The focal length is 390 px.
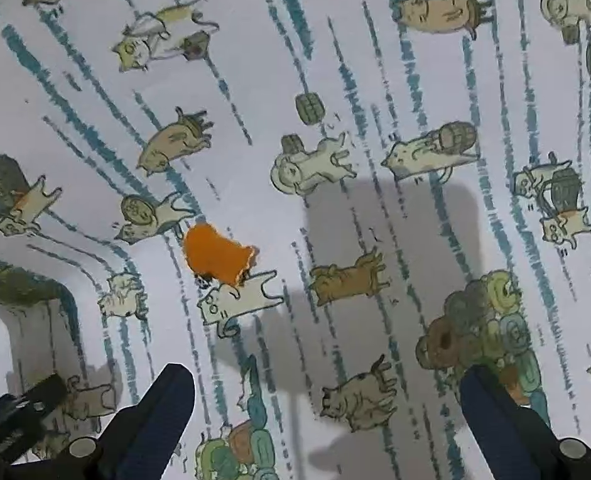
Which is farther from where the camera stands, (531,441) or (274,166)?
(274,166)

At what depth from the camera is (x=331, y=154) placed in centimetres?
19.6

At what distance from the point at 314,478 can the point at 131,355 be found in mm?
136

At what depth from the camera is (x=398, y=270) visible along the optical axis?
207 millimetres

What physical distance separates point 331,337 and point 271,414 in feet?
0.180

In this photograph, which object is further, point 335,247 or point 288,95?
point 335,247

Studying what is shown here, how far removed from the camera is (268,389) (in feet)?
0.662

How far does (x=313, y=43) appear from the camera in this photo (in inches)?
6.13

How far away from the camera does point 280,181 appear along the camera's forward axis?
0.680 feet

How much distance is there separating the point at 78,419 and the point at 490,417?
10.20 inches

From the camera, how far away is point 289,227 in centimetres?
22.0

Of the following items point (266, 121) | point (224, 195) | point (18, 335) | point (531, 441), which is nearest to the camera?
point (531, 441)

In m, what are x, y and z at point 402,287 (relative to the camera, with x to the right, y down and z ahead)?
(0.058, 0.026, 0.204)

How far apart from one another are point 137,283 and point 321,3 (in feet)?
0.645

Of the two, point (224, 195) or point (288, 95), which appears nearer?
point (288, 95)

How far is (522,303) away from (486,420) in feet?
0.400

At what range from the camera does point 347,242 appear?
0.707 feet

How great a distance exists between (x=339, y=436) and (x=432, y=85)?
186mm

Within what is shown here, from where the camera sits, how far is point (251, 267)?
22.5cm

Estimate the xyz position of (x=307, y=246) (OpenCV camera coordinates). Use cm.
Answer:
(0.7, 0.4, 21.9)

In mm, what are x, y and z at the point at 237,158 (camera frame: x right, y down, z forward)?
(-31, -43, 198)

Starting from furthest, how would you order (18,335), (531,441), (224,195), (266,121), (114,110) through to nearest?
1. (18,335)
2. (224,195)
3. (266,121)
4. (114,110)
5. (531,441)

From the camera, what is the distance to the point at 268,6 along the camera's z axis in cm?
14.1
